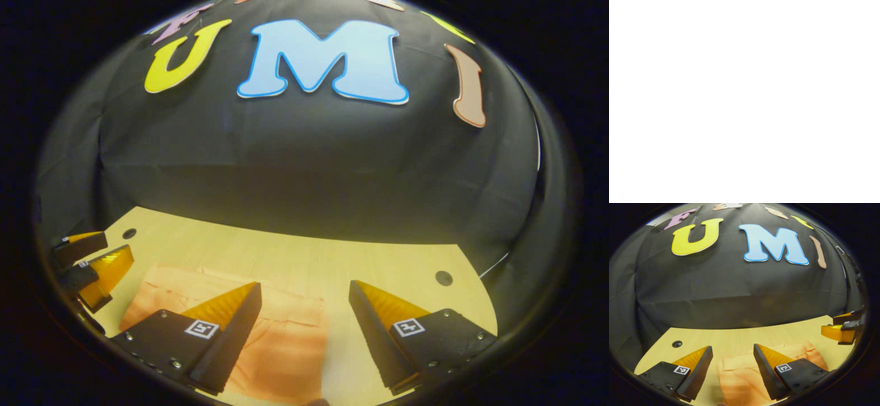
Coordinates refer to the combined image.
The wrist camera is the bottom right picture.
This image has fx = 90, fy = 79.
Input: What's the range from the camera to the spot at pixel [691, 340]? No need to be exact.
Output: About 14 inches.
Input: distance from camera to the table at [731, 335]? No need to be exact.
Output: Approximately 16 inches.
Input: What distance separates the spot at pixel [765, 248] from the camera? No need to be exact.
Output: About 14 inches.
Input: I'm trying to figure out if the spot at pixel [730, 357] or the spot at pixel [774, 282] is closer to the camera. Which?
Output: Pretty sure it's the spot at pixel [730, 357].
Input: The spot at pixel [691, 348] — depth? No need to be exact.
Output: About 11 inches from the camera.
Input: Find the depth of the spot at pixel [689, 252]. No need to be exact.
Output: Looks like 13 inches.
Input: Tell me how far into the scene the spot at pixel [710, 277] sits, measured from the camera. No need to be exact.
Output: The spot at pixel [710, 277] sits about 15 inches away.
